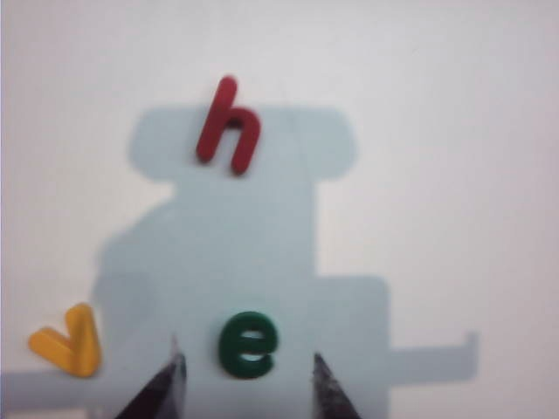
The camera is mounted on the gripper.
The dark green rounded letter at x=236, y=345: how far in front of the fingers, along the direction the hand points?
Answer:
Roughly 1.4in.
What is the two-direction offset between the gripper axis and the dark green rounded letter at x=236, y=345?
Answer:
Left by 0.4in / down by 1.5in.
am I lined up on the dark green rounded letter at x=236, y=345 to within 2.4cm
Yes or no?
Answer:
no
